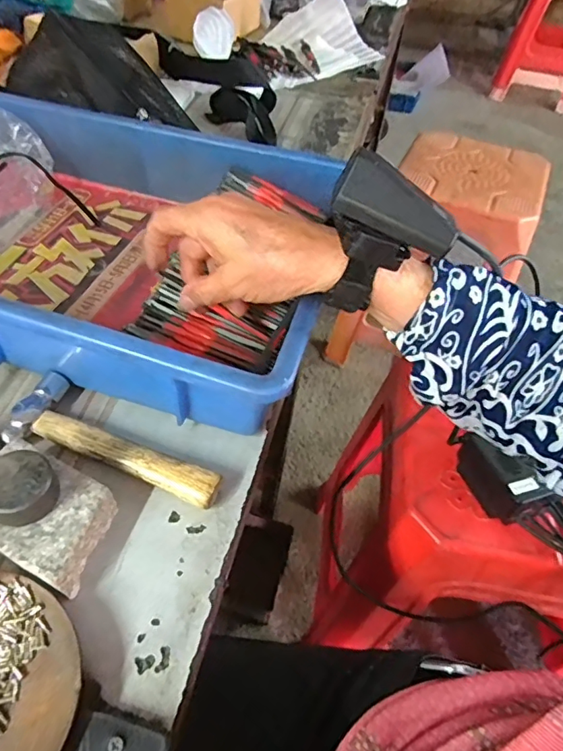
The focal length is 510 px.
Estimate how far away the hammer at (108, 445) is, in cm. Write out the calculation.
Edge pixels: (13, 406), (221, 477)
Physical size across the view: about 14.8 cm
Size in the image = sqrt((221 - 13)^2 + (477 - 406)^2) = 220 px
Depth = focal length * physical size / size in the image = 510 * 14.8 / 220 = 34.3 cm
